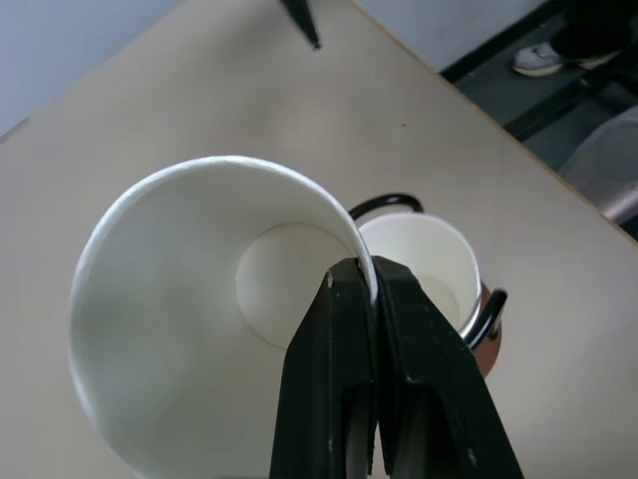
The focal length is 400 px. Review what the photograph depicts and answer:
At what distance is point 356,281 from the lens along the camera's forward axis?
76mm

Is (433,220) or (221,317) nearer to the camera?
(221,317)

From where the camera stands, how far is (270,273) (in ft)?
0.47

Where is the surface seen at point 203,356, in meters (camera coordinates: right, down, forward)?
(-0.037, 0.037, 0.126)

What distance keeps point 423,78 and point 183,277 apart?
321 mm

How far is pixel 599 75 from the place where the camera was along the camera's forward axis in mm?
1042

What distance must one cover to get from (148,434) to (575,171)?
50.6 centimetres

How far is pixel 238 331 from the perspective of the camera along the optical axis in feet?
0.48

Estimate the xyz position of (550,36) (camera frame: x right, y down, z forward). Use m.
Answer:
(0.679, -0.600, 1.134)

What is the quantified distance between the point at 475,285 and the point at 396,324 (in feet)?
0.45

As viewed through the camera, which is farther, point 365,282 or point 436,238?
point 436,238

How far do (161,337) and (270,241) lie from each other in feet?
0.16

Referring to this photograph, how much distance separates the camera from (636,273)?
255 millimetres

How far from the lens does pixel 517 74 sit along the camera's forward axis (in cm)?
114.4

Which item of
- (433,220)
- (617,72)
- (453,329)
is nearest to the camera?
(453,329)

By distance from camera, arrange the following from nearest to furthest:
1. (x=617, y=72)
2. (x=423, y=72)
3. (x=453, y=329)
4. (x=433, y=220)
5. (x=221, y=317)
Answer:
(x=453, y=329)
(x=221, y=317)
(x=433, y=220)
(x=423, y=72)
(x=617, y=72)

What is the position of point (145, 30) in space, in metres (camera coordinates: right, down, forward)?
(-0.244, -0.297, 0.547)

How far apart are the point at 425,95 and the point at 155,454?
351 millimetres

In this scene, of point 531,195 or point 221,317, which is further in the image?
point 531,195

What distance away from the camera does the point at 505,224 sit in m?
0.29

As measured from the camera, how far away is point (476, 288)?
0.19 m

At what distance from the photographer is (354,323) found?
6.7cm

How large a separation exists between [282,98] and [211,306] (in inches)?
12.54
